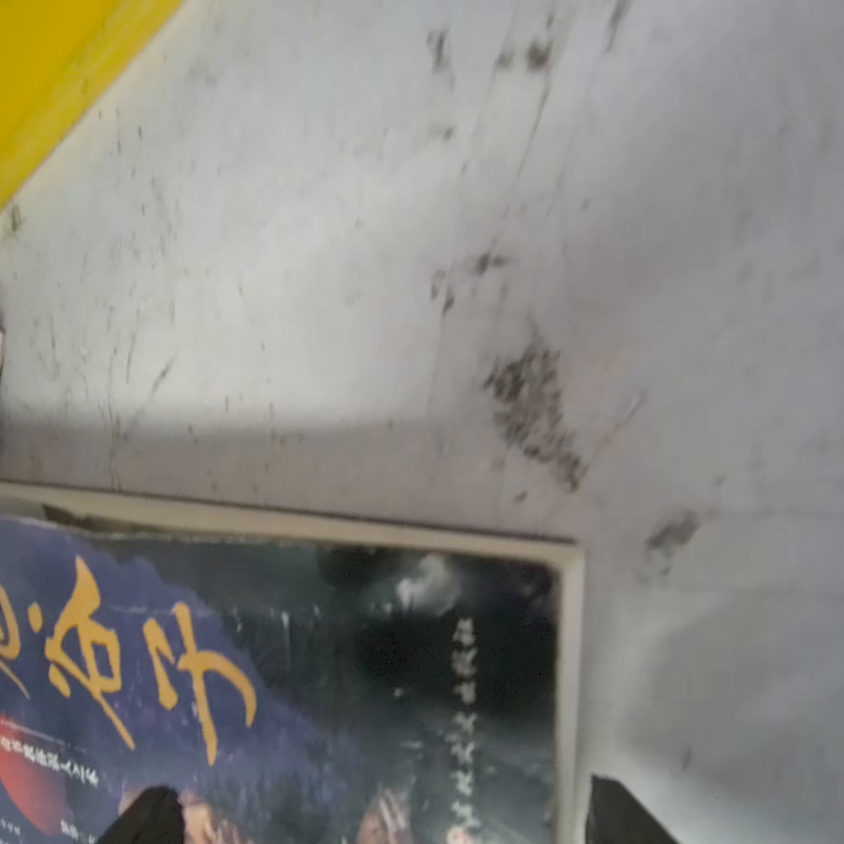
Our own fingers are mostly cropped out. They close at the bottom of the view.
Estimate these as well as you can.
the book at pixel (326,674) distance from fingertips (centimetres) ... 2.5
